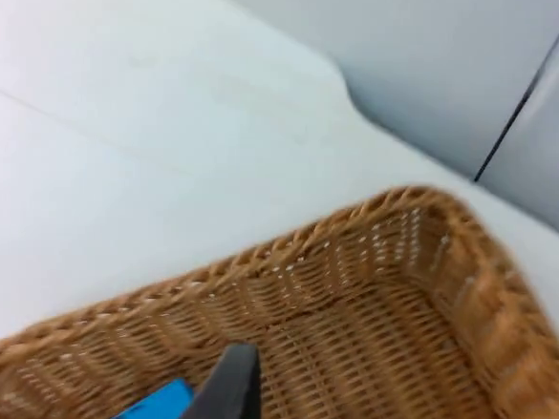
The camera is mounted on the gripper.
Query: Roughly how far is the surface at (307,96) from the surface at (498,77) in the actual scene in millimetres?
Result: 133 mm
Query: Need depth of the surface at (341,357) from the camera. In millimetres, please.
Result: 351 mm
Query: For this image, determine the depth of the surface at (307,96). In millimetres, please.
Result: 434 mm
Query: distance camera the surface at (27,55)
In millimetres, please.
Result: 458 mm
Query: Distance from the surface at (333,49) to the surface at (27,55) in millimetres?
Result: 235 mm
Query: Which is the closer of the two, the surface at (498,77) or the surface at (333,49)?
Result: the surface at (498,77)
Query: Could you work out the distance between the surface at (341,357) and the surface at (148,182) in millimetres?
Result: 179 mm
Query: Tell me the distance from the viewpoint to the surface at (148,182). In millimetres, please.
Result: 411 mm
